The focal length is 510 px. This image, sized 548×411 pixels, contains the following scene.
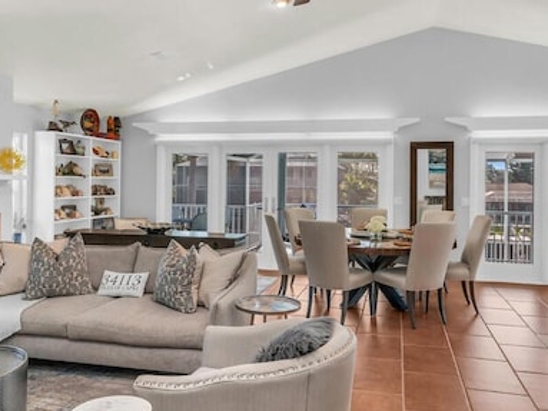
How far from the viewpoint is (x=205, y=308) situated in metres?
3.53

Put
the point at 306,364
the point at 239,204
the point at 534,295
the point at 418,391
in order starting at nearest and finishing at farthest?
the point at 306,364 < the point at 418,391 < the point at 534,295 < the point at 239,204

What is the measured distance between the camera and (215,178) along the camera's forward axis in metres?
7.64

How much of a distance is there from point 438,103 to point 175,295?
15.4 feet

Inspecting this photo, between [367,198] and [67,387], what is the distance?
481 cm

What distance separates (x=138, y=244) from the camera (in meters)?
4.18

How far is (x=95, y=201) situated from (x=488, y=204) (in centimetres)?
558

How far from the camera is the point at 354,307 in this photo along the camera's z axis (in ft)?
17.8

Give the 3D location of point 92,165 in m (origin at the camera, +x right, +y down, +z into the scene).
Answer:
(-2.59, -0.58, 7.34)

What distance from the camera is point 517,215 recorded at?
21.7 ft

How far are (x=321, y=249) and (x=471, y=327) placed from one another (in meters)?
1.56

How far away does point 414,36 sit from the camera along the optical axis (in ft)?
22.0

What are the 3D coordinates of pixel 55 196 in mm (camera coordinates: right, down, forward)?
(-2793, -118, 6590)

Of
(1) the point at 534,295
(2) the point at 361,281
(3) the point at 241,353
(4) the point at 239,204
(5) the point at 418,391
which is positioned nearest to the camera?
(3) the point at 241,353

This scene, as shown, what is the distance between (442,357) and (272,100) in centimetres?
451

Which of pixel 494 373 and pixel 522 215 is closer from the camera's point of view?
pixel 494 373

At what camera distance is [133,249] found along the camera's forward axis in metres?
4.13

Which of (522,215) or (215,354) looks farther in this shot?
(522,215)

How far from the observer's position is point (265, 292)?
5.96 m

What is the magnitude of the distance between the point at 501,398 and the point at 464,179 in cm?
394

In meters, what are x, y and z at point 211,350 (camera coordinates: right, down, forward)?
(-0.33, 0.76, 2.71)

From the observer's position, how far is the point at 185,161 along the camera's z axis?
782 centimetres

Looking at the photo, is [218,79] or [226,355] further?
[218,79]
